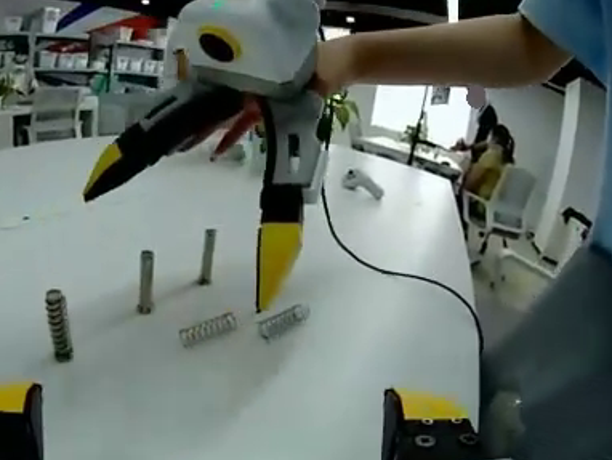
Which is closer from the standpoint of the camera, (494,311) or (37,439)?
(37,439)

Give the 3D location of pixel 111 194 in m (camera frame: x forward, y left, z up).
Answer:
(0.511, 0.332, 0.063)

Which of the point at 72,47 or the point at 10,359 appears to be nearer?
the point at 10,359

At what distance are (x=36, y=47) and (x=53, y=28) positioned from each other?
17.73 inches

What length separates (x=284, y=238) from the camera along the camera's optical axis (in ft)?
0.583

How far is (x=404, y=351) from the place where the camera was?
308mm

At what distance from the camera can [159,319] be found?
0.865 ft

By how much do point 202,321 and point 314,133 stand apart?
188 millimetres

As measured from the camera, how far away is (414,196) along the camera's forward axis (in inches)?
42.01

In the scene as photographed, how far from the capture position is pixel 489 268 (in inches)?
111.23

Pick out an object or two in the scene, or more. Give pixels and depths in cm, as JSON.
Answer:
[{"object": "bare pin", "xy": [146, 281], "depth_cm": 25.5}]

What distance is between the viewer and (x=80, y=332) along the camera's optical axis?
0.217 metres

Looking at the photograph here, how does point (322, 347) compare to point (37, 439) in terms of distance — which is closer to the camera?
point (37, 439)

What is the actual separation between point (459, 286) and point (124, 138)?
0.481m

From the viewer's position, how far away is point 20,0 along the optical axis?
2.907m

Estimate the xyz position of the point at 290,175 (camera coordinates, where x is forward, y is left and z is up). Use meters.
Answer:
(0.188, 0.008, 0.030)

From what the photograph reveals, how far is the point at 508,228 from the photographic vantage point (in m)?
2.369

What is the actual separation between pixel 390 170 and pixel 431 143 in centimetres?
163.5
